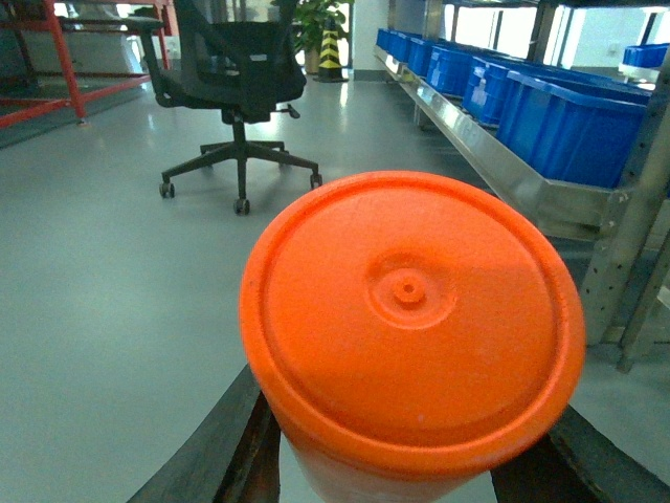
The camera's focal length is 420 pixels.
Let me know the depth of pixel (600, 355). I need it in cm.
91.6 centimetres.
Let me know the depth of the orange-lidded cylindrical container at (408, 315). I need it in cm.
6.2 centimetres.
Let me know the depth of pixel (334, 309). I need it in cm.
6.2 centimetres.
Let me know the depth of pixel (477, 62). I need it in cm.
133.0 centimetres.
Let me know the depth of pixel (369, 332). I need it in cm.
6.1 centimetres.
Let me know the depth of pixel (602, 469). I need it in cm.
6.2 centimetres.
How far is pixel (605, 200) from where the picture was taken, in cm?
79.2 centimetres.
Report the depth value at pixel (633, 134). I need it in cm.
76.1 centimetres.
